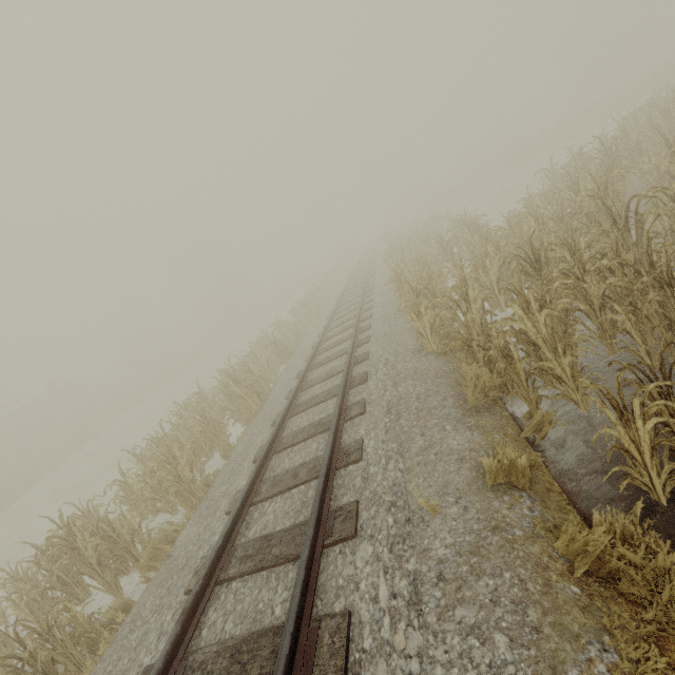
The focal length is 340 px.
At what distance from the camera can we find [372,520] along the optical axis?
3.72 meters

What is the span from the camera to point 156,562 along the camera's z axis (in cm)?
554

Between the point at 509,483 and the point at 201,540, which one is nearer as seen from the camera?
the point at 509,483

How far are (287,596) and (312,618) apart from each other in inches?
20.8

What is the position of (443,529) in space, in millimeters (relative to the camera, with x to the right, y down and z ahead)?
(1043, 1895, 3322)

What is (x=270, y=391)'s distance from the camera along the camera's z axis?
36.7ft

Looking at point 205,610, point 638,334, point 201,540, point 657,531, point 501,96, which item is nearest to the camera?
point 657,531

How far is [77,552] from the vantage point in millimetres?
5961

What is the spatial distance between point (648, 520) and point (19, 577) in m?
10.3

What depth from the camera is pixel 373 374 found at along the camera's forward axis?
7.20 m

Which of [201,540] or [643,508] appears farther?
[201,540]

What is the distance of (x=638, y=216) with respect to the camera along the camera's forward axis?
16.6 ft

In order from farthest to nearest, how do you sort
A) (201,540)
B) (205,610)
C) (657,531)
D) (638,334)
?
(201,540) → (638,334) → (205,610) → (657,531)

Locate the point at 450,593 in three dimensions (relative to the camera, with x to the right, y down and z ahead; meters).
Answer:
(0.94, 2.11, 2.79)

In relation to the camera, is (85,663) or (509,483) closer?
(509,483)

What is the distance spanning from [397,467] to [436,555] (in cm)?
132

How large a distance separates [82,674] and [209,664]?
2.61 metres

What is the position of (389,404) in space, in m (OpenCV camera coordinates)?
(0.91, 1.17, 5.91)

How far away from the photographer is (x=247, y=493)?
5.31 m

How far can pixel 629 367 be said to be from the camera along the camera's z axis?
3.04 meters
